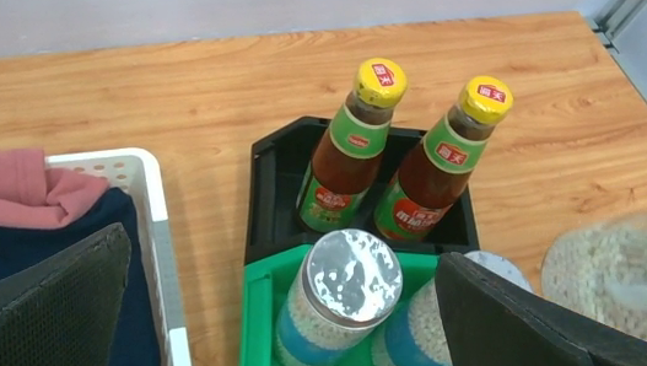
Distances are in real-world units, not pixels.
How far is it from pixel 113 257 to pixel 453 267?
8.7cm

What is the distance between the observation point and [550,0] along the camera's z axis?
0.721 meters

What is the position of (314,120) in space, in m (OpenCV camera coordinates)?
(-0.008, -0.053, 0.455)

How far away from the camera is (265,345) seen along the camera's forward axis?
0.379 metres

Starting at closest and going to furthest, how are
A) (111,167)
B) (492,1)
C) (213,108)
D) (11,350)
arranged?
1. (11,350)
2. (111,167)
3. (213,108)
4. (492,1)

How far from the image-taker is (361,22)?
2.105 feet

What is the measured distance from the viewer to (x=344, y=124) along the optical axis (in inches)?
14.36

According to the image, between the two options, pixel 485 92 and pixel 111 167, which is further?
pixel 111 167

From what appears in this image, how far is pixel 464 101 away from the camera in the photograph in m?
0.350

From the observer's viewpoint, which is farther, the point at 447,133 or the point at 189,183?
the point at 189,183

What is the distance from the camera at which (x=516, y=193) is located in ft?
1.842

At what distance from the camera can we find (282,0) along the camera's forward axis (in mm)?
575

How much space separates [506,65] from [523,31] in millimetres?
79

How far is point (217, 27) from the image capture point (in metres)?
0.577

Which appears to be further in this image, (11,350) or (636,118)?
(636,118)

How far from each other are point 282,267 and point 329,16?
33.8 centimetres

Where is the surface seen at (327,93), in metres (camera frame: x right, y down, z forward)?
(0.003, -0.096, 0.578)

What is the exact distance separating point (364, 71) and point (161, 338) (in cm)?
23.7

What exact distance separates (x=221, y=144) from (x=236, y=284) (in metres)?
0.145

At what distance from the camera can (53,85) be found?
20.00 inches

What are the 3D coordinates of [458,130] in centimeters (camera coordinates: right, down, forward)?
(9.0, -3.5, 36.5)

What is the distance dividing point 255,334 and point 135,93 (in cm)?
28.1

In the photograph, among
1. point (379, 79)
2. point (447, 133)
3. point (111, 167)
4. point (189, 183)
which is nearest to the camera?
point (379, 79)
